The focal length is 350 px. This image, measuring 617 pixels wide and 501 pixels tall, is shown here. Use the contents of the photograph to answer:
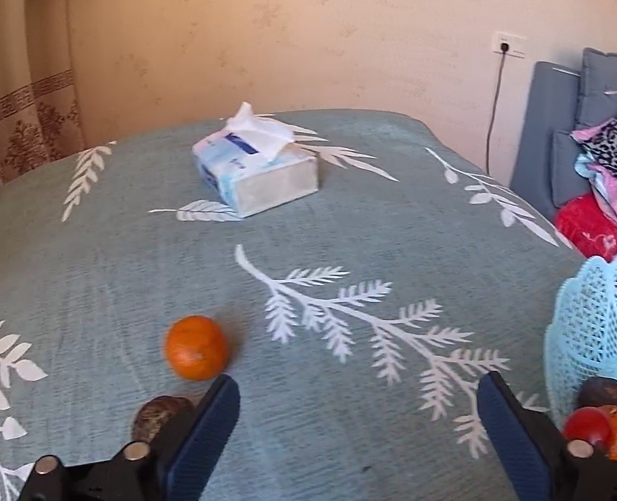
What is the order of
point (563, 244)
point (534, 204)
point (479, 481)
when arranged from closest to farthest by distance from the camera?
point (479, 481)
point (563, 244)
point (534, 204)

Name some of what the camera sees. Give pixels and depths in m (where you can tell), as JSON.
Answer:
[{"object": "bench", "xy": [305, 259], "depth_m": 0.288}, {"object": "brown fruit", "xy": [159, 416]}]

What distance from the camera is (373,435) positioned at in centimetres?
17.1

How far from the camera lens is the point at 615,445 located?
10.1 cm

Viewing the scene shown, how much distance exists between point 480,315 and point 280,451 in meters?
0.171

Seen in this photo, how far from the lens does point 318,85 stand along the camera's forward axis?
107.6 centimetres

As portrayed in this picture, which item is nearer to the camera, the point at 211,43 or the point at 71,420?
the point at 71,420

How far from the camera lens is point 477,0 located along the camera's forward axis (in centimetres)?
96.4

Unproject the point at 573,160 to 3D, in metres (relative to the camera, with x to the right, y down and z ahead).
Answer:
(1.039, -0.397, 1.101)

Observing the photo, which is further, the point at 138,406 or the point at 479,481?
the point at 138,406

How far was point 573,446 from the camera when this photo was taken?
0.058m

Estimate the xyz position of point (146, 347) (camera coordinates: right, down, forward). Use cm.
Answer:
(-11.5, 6.4, 22.3)

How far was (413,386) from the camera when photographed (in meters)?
0.194

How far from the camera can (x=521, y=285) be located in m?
0.251

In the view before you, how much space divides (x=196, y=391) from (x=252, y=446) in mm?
51

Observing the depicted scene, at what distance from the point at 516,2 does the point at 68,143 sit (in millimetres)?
1668

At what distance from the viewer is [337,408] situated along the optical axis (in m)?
0.186

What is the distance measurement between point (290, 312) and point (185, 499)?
17.9 centimetres
